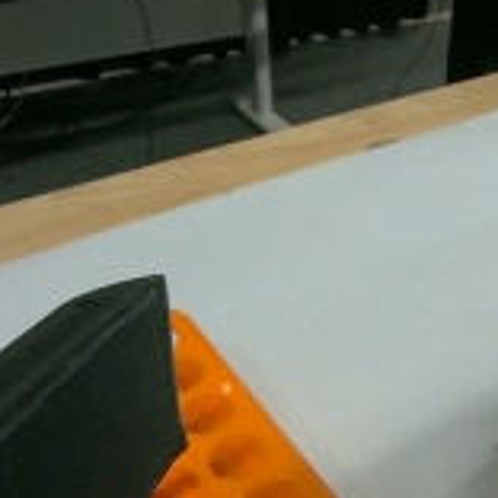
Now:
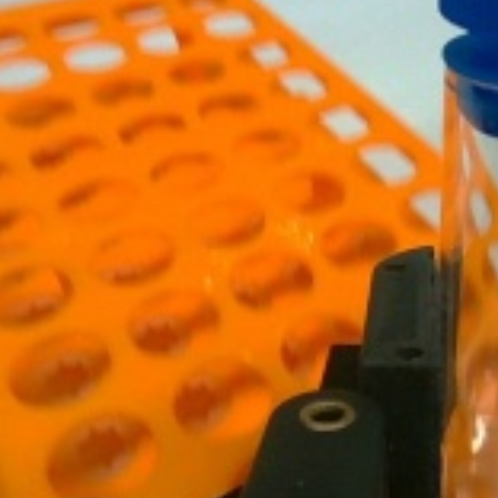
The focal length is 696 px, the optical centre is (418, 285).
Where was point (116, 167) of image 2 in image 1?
out of view
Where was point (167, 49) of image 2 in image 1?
hidden
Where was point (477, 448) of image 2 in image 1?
out of view
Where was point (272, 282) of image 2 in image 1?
out of view
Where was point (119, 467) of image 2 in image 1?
out of view
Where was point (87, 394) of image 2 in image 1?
out of view
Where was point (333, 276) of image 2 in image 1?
out of view
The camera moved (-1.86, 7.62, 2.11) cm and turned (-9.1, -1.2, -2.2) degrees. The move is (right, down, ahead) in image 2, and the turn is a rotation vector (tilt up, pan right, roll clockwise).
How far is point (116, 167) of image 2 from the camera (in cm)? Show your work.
Match in image 1: out of view, so can't triangulate
Depth ~ 17.5 cm
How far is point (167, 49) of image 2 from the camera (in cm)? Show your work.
Match in image 1: hidden, so can't triangulate
Depth ~ 22.5 cm
